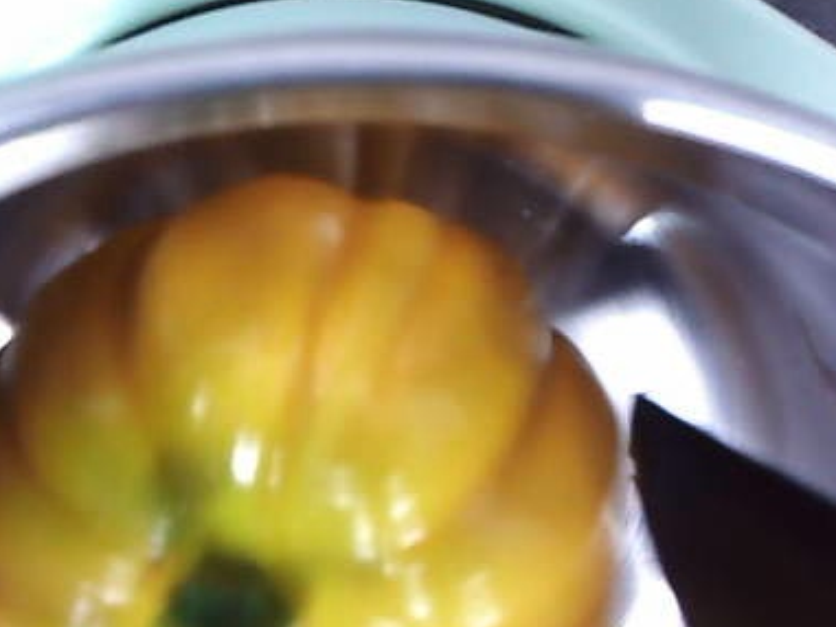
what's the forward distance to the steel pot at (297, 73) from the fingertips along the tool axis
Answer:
~3.1 cm.
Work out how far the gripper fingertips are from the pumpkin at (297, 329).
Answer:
~3.0 cm.
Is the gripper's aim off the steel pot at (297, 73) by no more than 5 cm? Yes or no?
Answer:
Yes.
